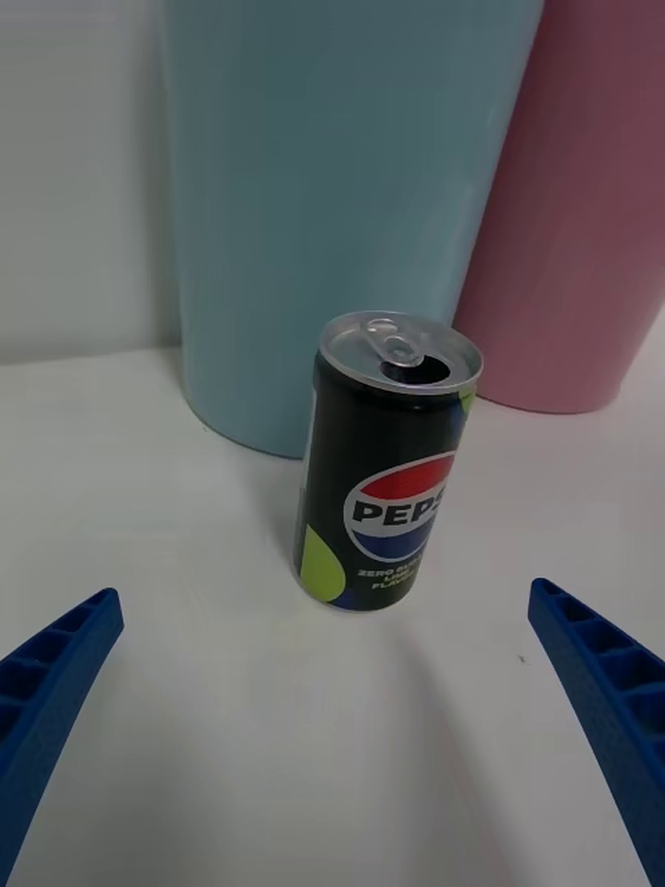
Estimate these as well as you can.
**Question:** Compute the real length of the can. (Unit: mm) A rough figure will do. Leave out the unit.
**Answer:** 112

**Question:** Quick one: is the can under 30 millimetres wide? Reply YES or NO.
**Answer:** NO

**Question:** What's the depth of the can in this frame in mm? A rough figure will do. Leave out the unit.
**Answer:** 166

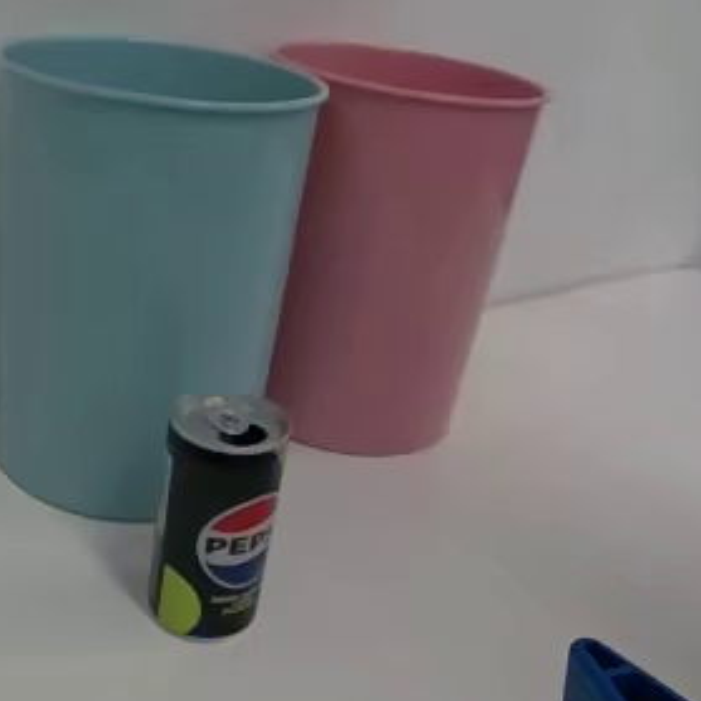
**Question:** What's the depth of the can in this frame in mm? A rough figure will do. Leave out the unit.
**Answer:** 415

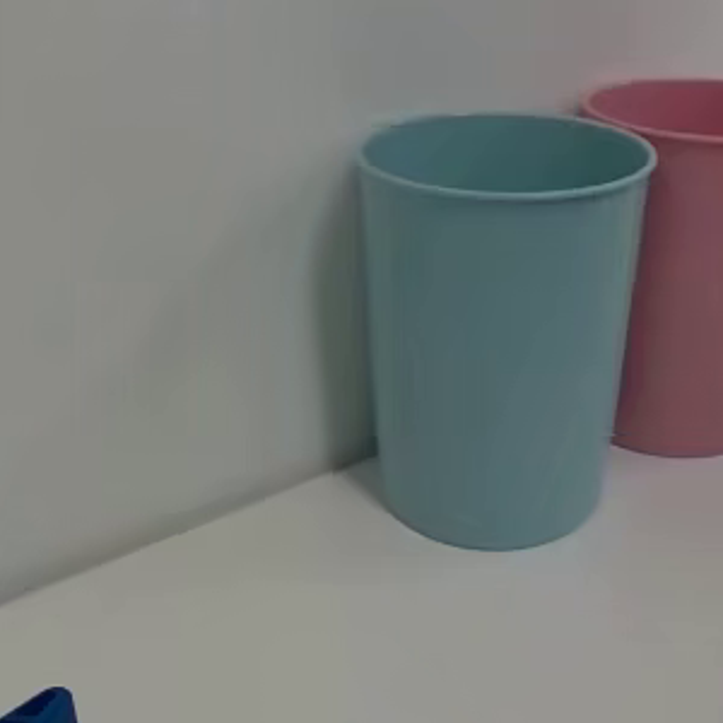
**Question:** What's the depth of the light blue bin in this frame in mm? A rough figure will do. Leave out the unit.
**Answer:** 496

